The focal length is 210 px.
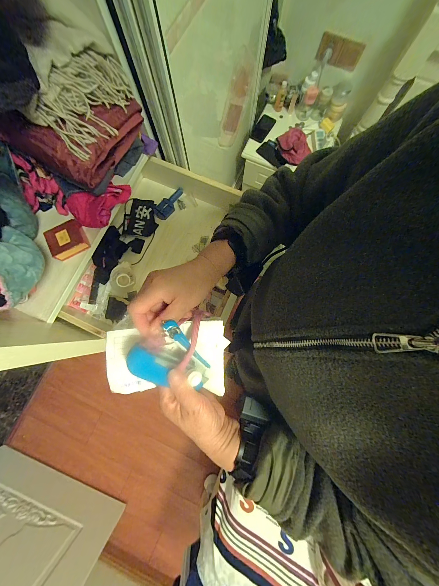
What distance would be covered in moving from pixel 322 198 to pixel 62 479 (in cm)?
171.0

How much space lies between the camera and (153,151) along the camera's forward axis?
571 millimetres

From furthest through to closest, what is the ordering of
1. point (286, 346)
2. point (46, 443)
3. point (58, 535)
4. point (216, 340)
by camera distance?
point (46, 443) > point (58, 535) > point (216, 340) > point (286, 346)

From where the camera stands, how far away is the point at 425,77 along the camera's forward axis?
793 mm

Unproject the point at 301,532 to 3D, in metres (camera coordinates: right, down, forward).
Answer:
(0.095, 0.274, 0.238)

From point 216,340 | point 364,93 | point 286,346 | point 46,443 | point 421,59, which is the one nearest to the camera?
point 286,346

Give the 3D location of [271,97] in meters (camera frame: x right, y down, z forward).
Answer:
(0.287, -1.072, 1.144)

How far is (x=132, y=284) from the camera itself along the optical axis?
0.62 metres

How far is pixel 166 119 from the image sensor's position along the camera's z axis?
0.49 metres

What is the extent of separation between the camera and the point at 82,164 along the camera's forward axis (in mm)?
395

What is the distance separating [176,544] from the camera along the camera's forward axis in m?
1.08

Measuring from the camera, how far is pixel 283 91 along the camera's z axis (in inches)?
42.40

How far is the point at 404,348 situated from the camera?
14.0 cm

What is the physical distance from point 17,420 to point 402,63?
246.9cm

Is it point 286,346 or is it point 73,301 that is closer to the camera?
point 286,346

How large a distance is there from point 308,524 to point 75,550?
127.9cm

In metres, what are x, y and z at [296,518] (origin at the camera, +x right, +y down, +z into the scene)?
(0.089, 0.260, 0.240)

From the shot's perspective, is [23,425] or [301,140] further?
[23,425]

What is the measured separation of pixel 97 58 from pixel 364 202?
50.7cm

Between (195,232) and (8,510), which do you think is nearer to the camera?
(195,232)

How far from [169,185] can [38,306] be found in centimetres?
50.2

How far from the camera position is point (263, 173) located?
109.2 cm

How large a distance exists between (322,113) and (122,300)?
1.36 meters
